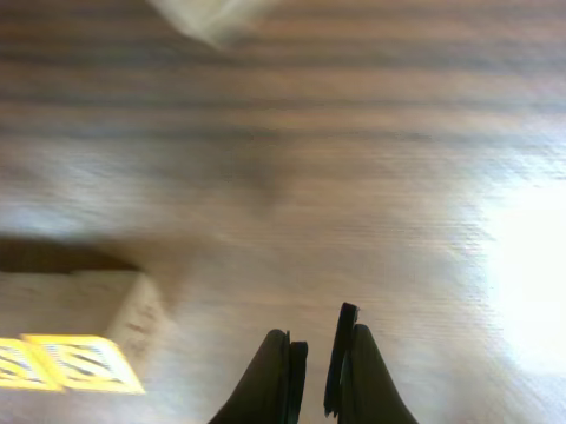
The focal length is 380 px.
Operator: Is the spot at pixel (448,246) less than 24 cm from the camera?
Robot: yes
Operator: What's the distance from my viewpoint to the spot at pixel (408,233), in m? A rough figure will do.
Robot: It's roughly 0.12 m from the lens.
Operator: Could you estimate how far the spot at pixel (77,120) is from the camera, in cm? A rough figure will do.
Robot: Roughly 12 cm from the viewpoint.
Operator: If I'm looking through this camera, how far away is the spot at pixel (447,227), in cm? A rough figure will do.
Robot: The depth is 12 cm.
